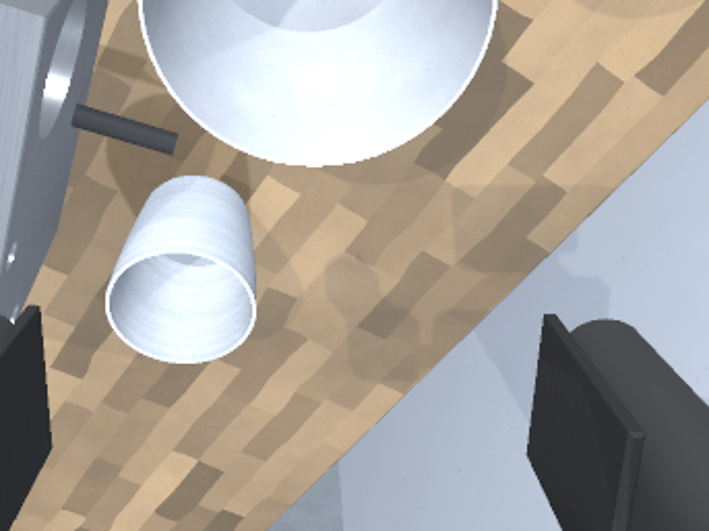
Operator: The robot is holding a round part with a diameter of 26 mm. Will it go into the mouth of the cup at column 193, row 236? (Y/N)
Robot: Y
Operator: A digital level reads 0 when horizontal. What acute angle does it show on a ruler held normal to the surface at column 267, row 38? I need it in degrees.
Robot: 6°
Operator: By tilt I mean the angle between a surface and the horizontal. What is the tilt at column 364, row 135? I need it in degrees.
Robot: 88°
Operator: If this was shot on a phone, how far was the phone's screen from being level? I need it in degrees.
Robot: 39°
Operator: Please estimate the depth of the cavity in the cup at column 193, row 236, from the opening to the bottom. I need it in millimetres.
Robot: 52 mm
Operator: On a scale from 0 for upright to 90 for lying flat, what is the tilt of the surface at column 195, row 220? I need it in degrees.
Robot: 4°
